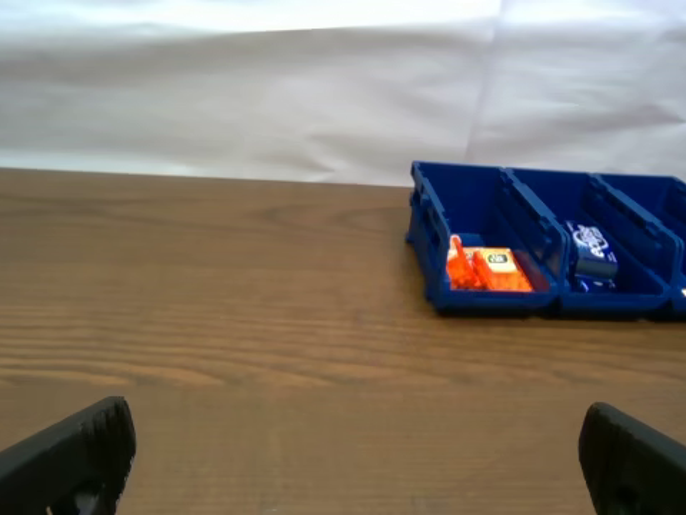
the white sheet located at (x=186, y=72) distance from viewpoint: 53.5 centimeters
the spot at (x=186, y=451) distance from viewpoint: 27.1 centimeters
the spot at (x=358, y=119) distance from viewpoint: 57.0 centimeters
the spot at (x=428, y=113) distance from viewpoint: 56.7 centimeters
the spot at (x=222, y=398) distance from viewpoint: 30.6 centimeters
